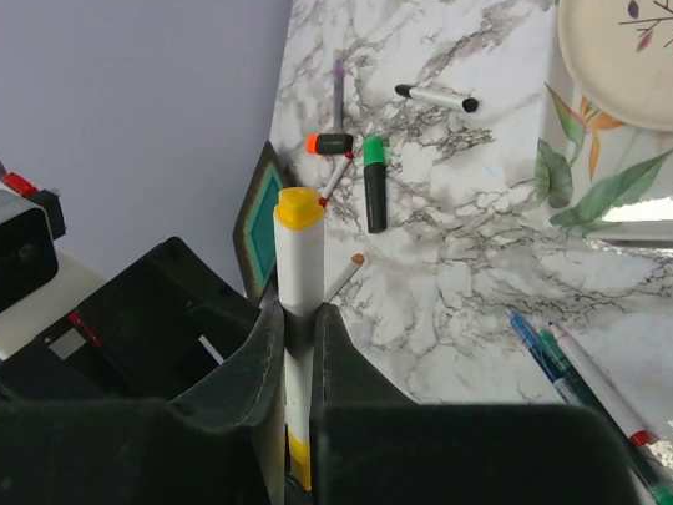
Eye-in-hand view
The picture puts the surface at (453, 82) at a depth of 44.8 cm.
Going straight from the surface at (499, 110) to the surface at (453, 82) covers 7.2 cm.
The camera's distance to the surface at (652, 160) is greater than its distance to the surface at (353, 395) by 19.9 cm.
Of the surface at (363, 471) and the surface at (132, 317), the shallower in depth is the surface at (363, 471).
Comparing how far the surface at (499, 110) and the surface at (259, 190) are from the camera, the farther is the surface at (259, 190).
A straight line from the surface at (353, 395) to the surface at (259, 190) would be 77.5 cm long.
